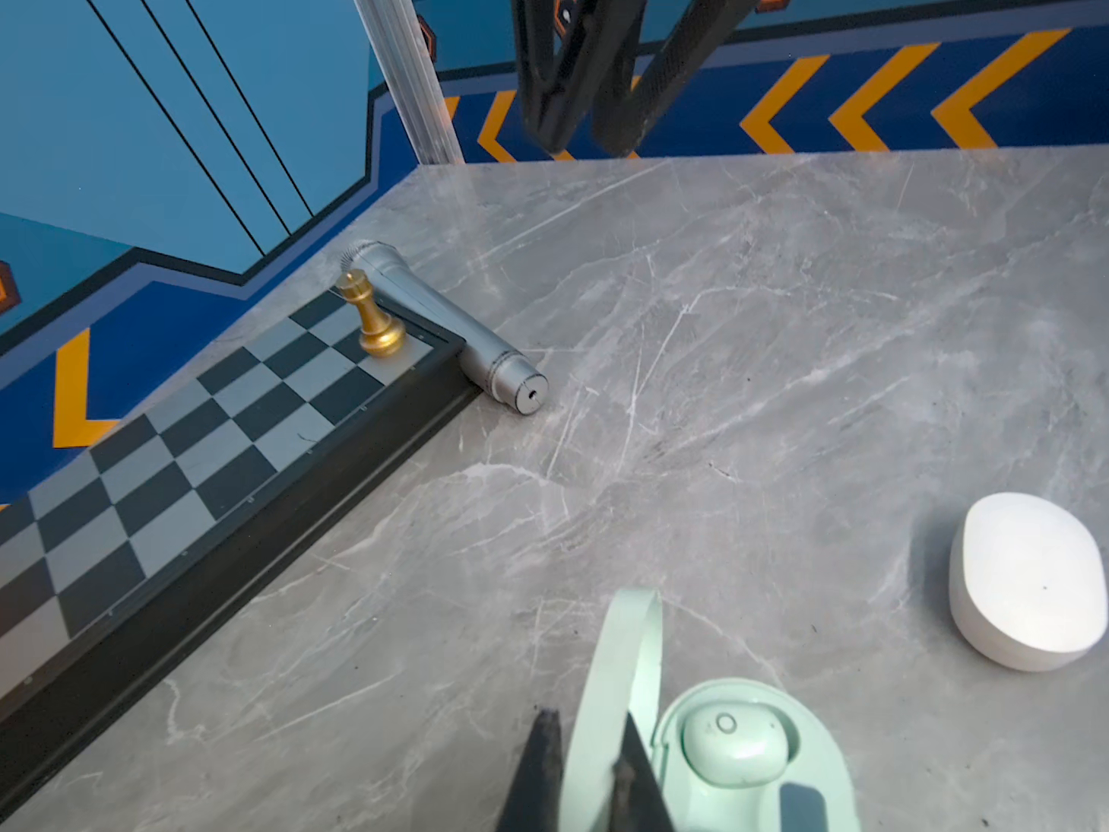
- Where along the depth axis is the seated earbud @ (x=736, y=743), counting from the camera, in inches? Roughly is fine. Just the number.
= 4
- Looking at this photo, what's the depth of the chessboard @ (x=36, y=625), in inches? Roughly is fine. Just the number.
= 9
